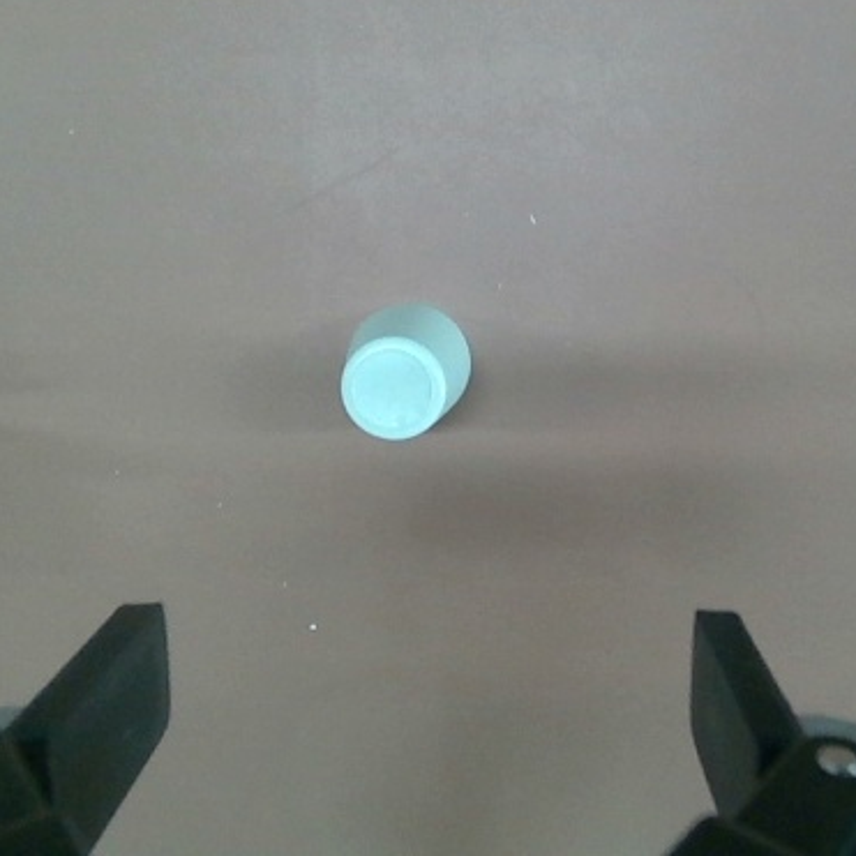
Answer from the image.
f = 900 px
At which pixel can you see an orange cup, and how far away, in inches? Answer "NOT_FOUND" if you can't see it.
NOT_FOUND
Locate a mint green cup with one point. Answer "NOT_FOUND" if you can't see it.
(404, 377)
